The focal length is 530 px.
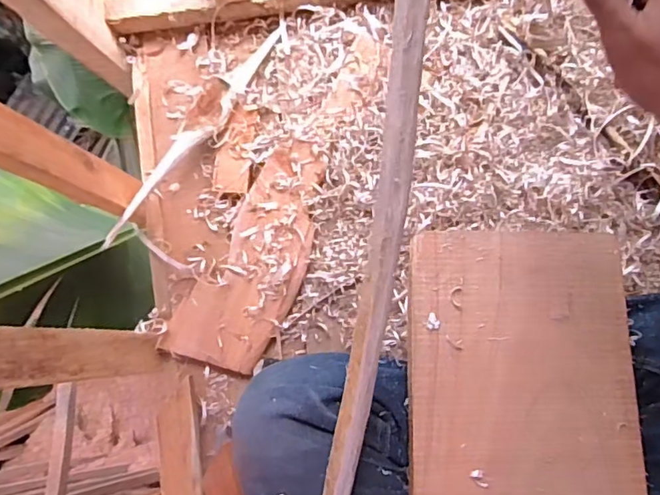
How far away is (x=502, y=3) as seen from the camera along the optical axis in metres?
0.67

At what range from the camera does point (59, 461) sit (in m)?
1.84

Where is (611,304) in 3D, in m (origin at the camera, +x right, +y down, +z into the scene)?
(0.260, 0.052, 0.455)

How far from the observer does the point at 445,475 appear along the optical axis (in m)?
0.41

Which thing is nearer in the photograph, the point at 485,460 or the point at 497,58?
the point at 485,460

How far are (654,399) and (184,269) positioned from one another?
1.823 ft

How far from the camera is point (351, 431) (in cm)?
39.3

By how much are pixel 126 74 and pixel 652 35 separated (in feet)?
2.17

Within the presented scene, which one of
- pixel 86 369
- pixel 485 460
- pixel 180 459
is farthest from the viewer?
pixel 180 459

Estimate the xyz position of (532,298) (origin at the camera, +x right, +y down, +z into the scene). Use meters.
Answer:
(0.182, 0.046, 0.454)

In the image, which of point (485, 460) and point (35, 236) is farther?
point (35, 236)

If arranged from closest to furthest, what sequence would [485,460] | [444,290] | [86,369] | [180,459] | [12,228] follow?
1. [485,460]
2. [444,290]
3. [86,369]
4. [180,459]
5. [12,228]

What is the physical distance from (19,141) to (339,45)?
378mm

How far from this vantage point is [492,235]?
47.6cm

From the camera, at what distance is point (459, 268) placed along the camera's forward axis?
1.531ft

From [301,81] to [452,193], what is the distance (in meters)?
0.25

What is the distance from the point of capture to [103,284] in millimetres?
1128

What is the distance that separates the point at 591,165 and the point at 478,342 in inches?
12.11

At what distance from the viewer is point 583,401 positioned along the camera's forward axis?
16.82 inches

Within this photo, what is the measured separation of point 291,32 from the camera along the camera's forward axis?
0.72 m

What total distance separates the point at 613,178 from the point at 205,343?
54.0 centimetres

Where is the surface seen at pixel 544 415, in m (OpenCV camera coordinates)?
(0.186, 0.145, 0.425)

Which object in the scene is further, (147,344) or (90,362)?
(147,344)
